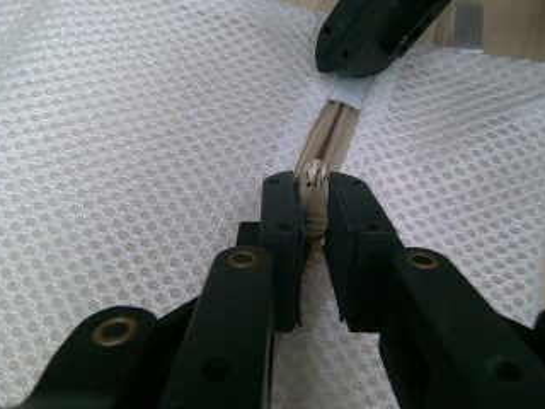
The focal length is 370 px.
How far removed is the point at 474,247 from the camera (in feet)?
0.390

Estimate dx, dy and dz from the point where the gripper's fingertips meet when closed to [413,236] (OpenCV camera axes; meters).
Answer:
(0.030, 0.008, 0.002)

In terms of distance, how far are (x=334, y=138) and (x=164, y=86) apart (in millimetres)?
64

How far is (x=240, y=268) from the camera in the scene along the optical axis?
65 millimetres

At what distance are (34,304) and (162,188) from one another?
5.0 centimetres

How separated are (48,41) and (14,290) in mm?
89

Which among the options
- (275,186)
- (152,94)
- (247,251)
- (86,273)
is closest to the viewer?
(247,251)

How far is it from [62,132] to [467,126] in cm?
14.1

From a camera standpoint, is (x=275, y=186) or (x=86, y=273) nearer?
(x=275, y=186)

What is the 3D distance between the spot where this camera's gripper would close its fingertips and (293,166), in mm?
18

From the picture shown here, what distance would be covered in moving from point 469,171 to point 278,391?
0.308 feet

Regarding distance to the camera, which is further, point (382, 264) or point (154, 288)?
point (154, 288)

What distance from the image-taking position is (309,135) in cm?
12.6

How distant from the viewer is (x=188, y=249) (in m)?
0.117

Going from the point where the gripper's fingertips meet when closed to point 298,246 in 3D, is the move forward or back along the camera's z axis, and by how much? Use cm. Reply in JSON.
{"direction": "back", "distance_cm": 3.7}

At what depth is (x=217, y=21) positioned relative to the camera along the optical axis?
5.65 inches

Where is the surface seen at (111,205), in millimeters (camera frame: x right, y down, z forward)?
(-51, 0, 120)

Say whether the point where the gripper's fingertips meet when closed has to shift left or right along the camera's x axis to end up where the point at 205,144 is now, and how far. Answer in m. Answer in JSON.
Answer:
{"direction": "left", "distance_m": 0.037}

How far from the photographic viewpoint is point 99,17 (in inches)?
5.53

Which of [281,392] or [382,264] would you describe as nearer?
[382,264]

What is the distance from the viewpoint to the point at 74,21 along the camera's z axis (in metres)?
0.140

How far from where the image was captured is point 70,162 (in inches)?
4.87

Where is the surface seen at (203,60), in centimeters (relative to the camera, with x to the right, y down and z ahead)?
(-2.6, -5.4, 13.9)

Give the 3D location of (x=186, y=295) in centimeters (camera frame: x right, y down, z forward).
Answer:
(-2.6, 2.7, 11.2)

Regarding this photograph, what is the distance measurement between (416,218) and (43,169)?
0.400 ft

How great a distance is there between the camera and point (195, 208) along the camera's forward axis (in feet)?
0.397

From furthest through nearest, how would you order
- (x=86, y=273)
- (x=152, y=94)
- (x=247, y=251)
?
(x=152, y=94) → (x=86, y=273) → (x=247, y=251)
